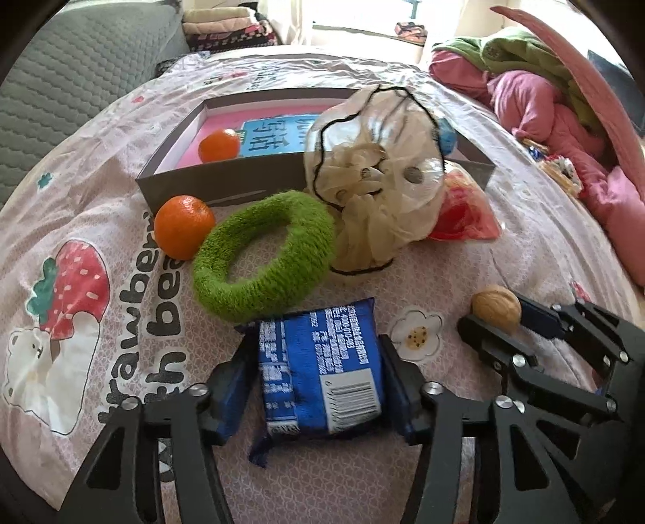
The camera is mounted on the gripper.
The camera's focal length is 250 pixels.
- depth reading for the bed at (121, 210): 16.1 centimeters
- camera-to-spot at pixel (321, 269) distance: 9.7 centimeters
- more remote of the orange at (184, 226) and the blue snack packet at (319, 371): The orange
